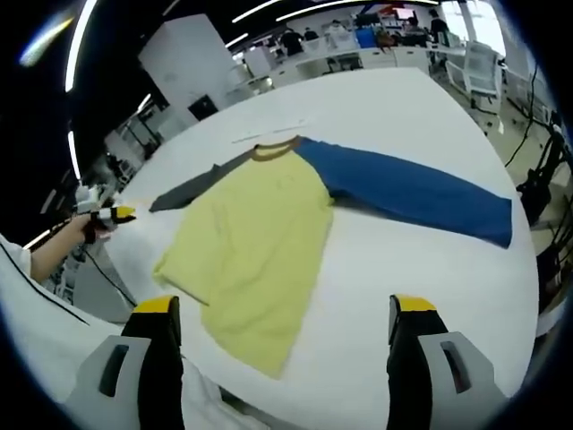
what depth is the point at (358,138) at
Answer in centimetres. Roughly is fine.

The point at (358,138) sits about 34 centimetres away.

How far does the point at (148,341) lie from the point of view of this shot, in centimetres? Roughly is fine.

5 centimetres, roughly.

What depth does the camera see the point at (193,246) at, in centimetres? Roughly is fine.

It's 34 centimetres away.

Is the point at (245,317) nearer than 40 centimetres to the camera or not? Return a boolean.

True

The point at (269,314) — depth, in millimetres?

I'd say 203 millimetres.

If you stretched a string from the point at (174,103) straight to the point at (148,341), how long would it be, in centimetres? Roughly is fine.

I get 387 centimetres.

